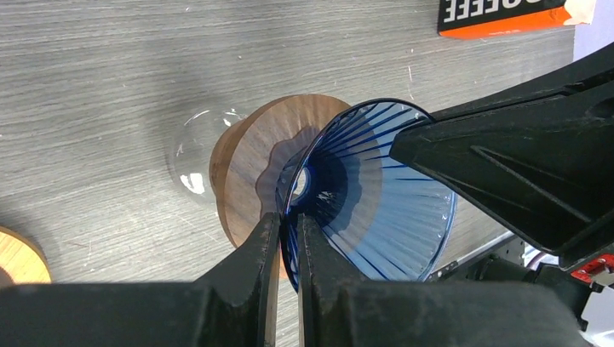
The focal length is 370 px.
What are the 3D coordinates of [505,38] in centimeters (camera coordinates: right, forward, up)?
(26.9, 51.0, 18.3)

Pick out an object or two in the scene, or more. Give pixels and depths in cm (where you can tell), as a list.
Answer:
- clear glass vessel (195, 153)
- wooden collar (258, 151): 17.5 cm

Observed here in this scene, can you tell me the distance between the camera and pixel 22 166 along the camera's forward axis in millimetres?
239

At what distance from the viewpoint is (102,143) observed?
0.867ft

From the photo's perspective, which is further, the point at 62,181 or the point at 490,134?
the point at 62,181

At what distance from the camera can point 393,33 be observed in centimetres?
40.0

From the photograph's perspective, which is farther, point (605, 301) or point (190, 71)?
point (605, 301)

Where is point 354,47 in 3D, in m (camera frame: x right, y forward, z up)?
(0.048, 0.376, 0.128)

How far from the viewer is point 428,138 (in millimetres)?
159

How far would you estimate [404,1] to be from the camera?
1.318 ft

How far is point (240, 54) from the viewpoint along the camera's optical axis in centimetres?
31.2

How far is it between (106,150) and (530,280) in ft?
1.719

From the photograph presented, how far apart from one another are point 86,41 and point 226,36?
0.104 metres

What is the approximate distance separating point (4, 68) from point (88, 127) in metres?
0.059

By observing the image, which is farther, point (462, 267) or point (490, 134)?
point (462, 267)

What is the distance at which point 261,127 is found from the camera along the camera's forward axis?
0.174m

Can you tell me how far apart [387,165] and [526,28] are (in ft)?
0.966

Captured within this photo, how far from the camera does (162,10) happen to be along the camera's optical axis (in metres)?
0.273
